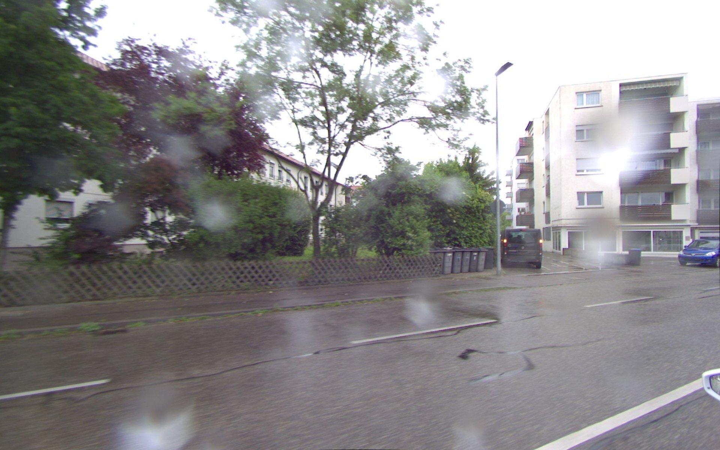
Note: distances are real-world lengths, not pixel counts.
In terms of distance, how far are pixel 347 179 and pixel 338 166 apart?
344 cm

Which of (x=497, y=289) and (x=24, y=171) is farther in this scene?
(x=497, y=289)

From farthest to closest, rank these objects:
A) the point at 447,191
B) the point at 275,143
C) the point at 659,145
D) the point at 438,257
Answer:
1. the point at 659,145
2. the point at 447,191
3. the point at 438,257
4. the point at 275,143

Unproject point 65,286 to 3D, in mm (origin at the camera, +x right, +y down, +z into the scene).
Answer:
(-6620, 1263, 8216)

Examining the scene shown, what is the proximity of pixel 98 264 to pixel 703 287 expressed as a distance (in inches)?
635

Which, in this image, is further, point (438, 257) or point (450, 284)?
point (438, 257)

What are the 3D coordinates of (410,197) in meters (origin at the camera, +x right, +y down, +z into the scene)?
(1.80, -1.12, 14.01)

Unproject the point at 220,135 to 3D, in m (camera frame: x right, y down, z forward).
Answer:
(-4.76, -2.98, 12.38)

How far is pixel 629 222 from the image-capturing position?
30.6 m

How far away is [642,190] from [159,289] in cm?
4231

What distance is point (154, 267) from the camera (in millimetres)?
9053

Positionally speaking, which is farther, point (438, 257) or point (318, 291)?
point (438, 257)

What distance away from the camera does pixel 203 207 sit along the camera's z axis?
31.9ft

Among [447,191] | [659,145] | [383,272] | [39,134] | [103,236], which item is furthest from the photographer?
[659,145]

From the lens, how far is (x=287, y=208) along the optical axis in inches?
418

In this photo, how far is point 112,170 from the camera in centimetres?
886

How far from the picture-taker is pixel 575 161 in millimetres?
31803

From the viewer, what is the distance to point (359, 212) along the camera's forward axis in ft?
42.6

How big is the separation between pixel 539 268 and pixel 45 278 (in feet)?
57.1

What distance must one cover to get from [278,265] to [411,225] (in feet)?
16.3

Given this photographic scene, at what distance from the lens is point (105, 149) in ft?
29.0

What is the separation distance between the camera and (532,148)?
134ft

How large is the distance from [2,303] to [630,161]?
39.4m
